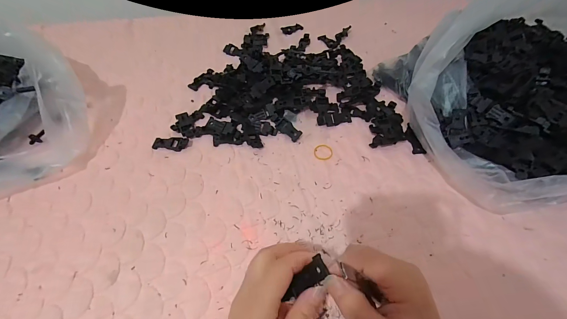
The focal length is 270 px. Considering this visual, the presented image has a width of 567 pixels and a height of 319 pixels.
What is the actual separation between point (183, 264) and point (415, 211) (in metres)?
0.294

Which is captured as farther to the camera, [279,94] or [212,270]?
[279,94]

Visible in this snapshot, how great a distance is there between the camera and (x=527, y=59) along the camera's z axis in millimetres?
394

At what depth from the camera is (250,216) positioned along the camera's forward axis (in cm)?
35.0

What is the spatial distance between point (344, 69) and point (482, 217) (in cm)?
33.6

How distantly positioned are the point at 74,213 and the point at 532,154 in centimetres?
58.6

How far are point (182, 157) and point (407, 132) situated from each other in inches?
13.85

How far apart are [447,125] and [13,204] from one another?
0.615 m

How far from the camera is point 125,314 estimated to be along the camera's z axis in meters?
0.285

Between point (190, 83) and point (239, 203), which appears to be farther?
point (190, 83)

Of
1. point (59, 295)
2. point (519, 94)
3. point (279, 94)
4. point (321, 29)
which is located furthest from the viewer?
point (321, 29)

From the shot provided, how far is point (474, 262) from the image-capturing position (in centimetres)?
31.9

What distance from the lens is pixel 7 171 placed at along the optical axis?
1.148 feet

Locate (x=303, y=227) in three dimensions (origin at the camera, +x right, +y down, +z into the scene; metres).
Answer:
(0.025, 0.084, 0.342)

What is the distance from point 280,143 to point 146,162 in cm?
20.0

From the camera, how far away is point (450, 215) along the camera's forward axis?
35.1cm

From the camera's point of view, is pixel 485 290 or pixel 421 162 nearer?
pixel 485 290

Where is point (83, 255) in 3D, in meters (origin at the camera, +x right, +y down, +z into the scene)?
(-0.233, 0.112, 0.319)

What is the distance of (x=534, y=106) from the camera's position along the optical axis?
14.11 inches

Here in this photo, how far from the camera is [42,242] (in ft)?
1.081

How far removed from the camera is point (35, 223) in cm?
34.4

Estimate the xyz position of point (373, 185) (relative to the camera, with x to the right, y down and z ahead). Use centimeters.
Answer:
(12.5, 3.7, 38.1)

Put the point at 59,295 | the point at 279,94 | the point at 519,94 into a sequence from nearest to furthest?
the point at 59,295, the point at 519,94, the point at 279,94
